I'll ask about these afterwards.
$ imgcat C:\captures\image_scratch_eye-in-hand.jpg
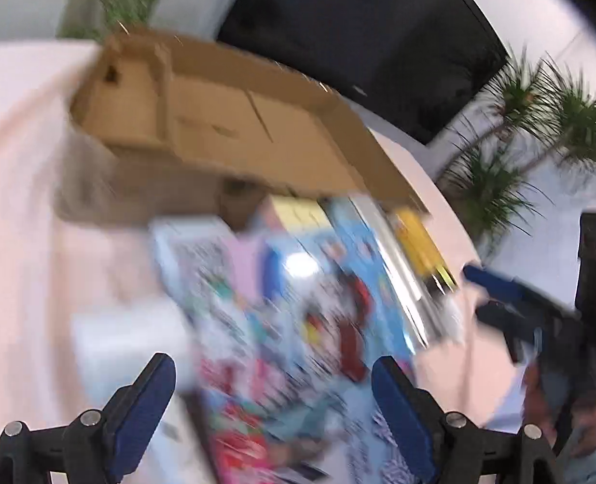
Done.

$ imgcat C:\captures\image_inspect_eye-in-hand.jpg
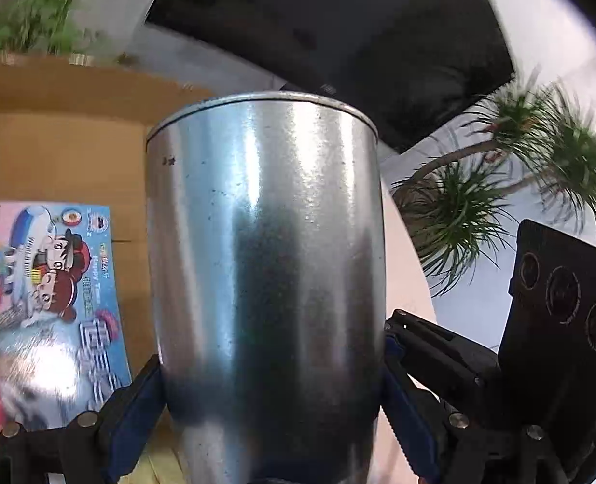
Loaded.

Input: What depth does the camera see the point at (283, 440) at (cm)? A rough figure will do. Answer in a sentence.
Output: I'd say 7 cm.
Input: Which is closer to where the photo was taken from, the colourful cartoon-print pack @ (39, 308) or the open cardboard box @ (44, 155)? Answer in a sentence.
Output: The colourful cartoon-print pack is closer to the camera.
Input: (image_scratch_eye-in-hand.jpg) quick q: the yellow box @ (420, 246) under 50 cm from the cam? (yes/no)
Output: yes
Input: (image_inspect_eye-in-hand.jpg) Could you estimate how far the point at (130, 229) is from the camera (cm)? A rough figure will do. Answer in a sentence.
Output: It's roughly 24 cm from the lens.
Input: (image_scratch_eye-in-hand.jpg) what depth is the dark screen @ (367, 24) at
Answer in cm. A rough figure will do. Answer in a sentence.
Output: It's roughly 74 cm from the lens.
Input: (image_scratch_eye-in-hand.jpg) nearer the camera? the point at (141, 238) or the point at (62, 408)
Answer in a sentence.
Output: Pretty sure it's the point at (62, 408).
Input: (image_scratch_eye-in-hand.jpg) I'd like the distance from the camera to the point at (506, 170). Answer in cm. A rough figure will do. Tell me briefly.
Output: Roughly 112 cm.
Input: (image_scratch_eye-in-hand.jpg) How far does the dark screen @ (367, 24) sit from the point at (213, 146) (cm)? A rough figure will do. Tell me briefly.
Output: Around 80 cm, point to point.
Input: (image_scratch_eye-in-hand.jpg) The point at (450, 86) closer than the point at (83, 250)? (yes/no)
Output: no
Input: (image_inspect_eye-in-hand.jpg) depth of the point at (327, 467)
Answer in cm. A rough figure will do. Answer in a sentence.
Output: Its depth is about 7 cm.
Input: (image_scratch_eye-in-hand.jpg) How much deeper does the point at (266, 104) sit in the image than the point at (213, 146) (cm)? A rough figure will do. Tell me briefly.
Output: About 16 cm.
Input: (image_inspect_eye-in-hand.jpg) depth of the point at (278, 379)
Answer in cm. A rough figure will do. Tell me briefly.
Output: Looks like 7 cm.
